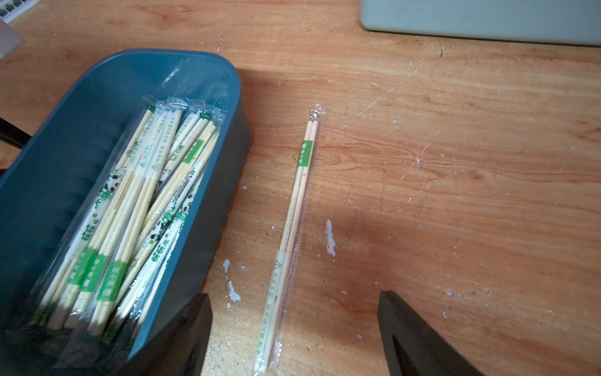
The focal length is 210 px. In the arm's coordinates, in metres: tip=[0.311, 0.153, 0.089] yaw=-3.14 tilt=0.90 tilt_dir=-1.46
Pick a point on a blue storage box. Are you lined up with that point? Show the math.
Blue storage box: pixel (48, 180)
Spot straight below the gripper: (307, 297)
Error right in the image ≈ -0.221 m
Error up in the image ≈ 0.081 m
Image right, in the arm's axes = (cos(yaw), sin(yaw)) = (cos(-3.14), sin(-3.14)) = (-1.000, -0.002)
Image up, in the arm's axes = (-sin(yaw), cos(yaw)) = (0.002, -1.000)
Move = error right × image right + error up × image up = -0.221 × (-1.000, -0.002) + 0.081 × (0.002, -1.000) = (0.221, -0.081) m
Target = tip + move = (0.311, 0.153) + (0.221, -0.081) = (0.532, 0.072) m
Length of the move = √(0.221² + (-0.081)²) = 0.235 m
Lined up (within 0.02 m)? 0.235 ≥ 0.02, so no
